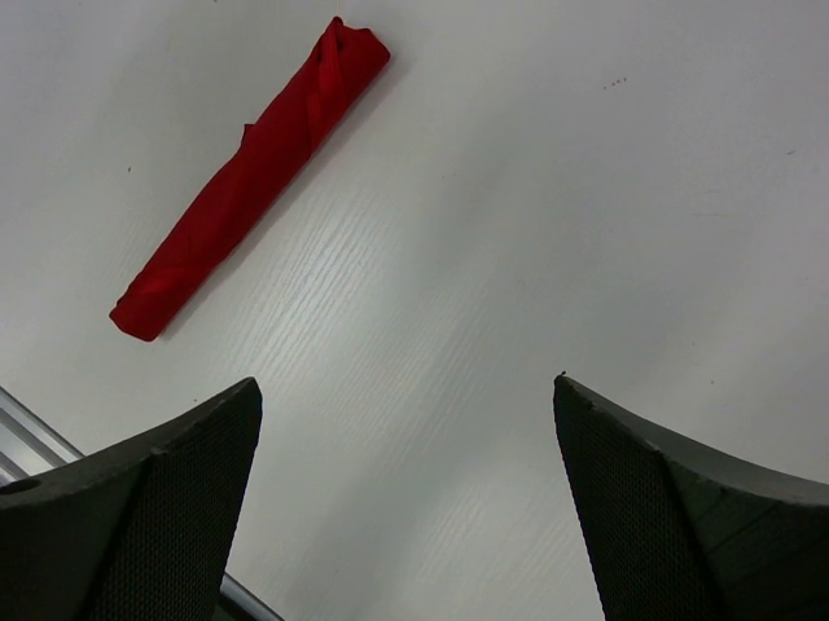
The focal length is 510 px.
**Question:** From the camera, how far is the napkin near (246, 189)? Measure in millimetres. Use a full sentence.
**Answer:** The napkin near (246, 189) appears at a camera distance of 331 millimetres.

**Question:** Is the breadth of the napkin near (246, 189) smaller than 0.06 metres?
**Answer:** Yes

